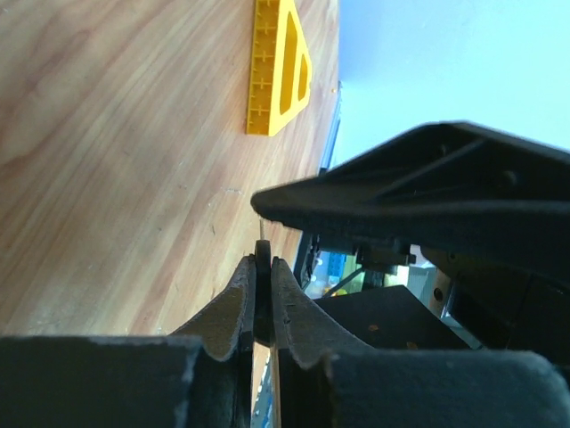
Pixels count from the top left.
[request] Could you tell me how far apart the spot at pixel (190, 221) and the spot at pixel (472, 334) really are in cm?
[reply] 13.4
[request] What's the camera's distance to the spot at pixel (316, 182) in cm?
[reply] 14.2
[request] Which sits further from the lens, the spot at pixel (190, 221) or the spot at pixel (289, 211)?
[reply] spot at pixel (190, 221)
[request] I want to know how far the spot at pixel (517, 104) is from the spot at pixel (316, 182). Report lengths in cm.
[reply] 69.2
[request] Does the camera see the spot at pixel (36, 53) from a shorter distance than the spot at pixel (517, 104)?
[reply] yes
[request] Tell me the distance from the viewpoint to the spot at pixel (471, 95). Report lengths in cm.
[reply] 69.2
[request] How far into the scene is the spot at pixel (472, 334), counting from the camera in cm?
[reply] 16.1
